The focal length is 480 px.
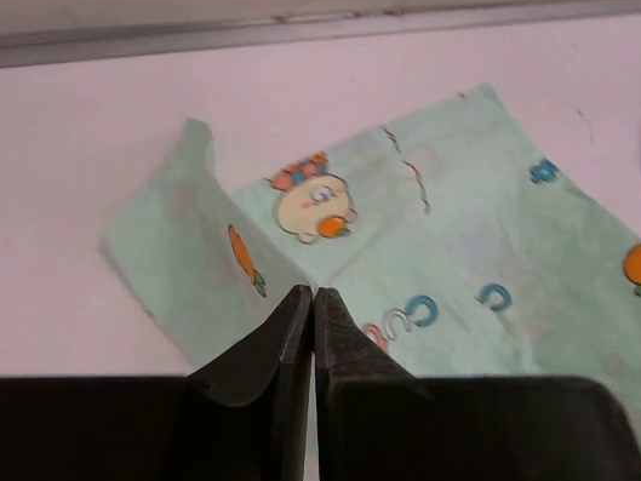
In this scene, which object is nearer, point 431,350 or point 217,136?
point 431,350

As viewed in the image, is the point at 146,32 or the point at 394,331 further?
the point at 146,32

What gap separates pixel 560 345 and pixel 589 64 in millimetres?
313

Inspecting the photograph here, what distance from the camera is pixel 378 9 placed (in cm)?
51.2

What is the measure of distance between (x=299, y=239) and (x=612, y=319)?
0.299 m

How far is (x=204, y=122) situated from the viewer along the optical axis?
1.487 ft

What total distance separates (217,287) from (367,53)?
283 millimetres

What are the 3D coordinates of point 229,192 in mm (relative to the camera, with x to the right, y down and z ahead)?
(-83, -44, 435)

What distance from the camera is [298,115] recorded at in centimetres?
46.3

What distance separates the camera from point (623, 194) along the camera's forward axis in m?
0.469

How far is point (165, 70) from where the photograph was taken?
1.530 ft

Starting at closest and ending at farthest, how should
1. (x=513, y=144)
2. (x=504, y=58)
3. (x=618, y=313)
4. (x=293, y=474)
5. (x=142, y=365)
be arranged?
(x=293, y=474), (x=142, y=365), (x=618, y=313), (x=513, y=144), (x=504, y=58)

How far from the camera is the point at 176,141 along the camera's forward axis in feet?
1.461

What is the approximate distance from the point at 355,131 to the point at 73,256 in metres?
0.279

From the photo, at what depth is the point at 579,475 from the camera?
0.097ft

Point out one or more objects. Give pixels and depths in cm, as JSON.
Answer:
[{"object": "mat", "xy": [450, 225], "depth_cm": 44.2}]

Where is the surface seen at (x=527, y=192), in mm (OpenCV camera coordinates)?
(204, -48, 460)

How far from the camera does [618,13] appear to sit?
539 millimetres
